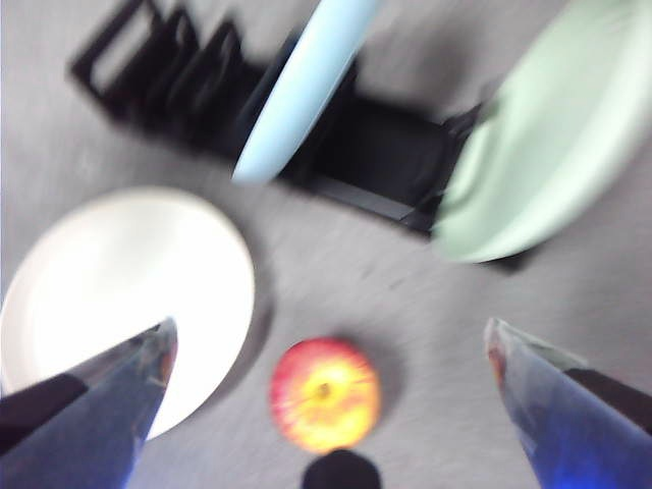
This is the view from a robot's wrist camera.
Give the 3D coordinates of the apple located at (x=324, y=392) relative to the camera origin, in inches, with the axis convention x right, y down, z forward. (-0.2, 3.6, 11.1)
